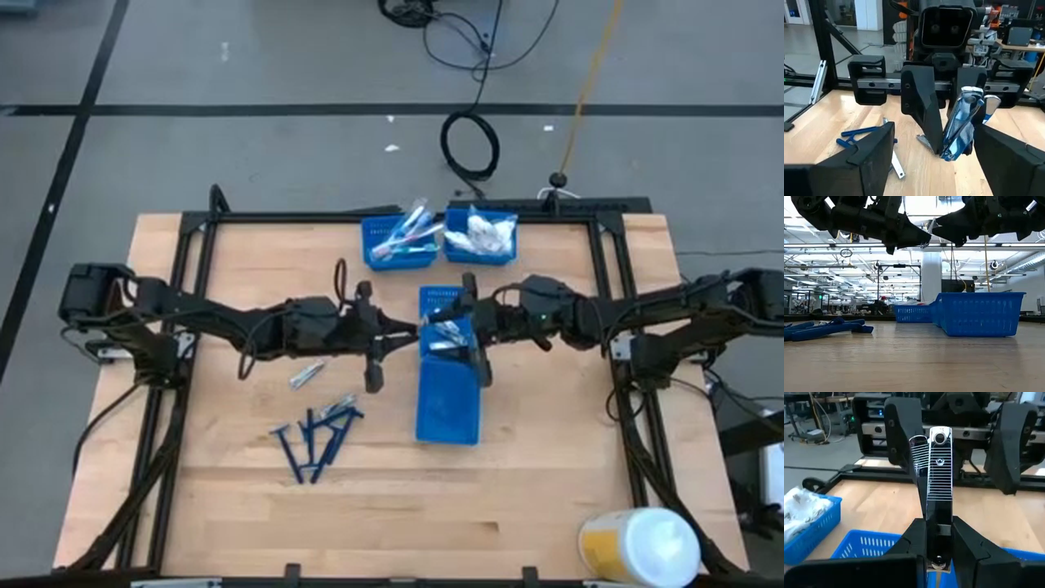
The straight-line distance between the short silvery ribbed tube at <937, 473> and pixel <1036, 447> is 131 mm.
The camera's distance to the short silvery ribbed tube at <937, 473> comes out to 99 mm.
The image puts pixel <989, 405> at a depth of 154 mm.
